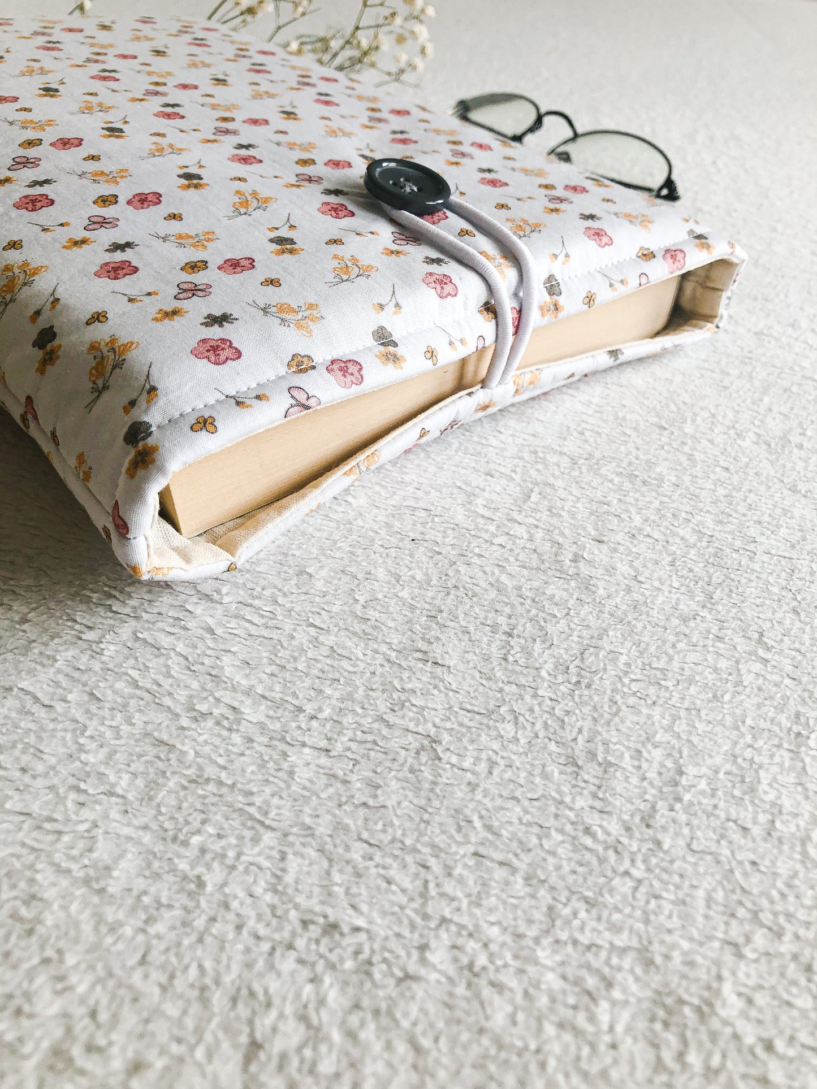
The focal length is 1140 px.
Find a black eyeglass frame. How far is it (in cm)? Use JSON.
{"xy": [560, 146], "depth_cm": 41.2}
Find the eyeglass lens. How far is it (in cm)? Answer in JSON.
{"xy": [616, 158], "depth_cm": 40.8}
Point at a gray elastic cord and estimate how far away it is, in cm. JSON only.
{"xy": [491, 278], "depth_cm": 27.6}
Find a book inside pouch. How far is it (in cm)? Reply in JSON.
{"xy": [416, 394], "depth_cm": 28.2}
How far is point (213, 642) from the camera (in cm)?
25.2
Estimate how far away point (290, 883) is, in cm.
21.9
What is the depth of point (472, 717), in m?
0.243
